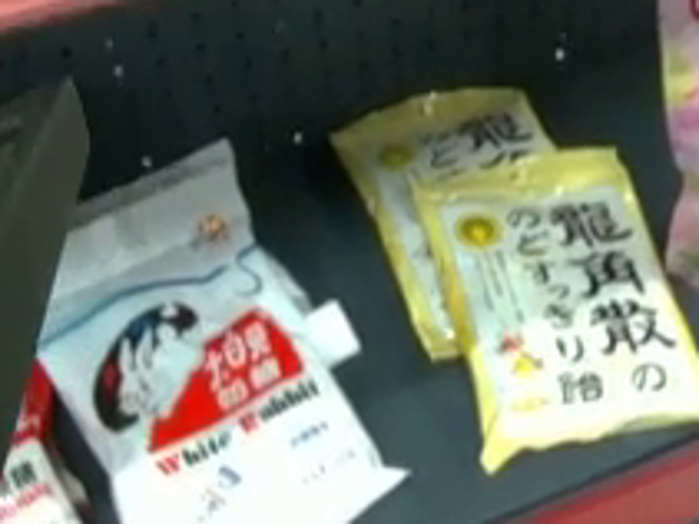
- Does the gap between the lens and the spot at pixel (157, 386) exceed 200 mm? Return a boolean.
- True
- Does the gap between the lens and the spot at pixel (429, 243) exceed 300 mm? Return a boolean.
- True
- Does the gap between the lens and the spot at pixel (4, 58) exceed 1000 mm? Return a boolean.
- False
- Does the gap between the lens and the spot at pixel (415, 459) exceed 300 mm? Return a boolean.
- True
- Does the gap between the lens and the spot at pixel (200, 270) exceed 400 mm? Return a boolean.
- True
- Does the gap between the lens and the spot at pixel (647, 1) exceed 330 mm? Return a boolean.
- True
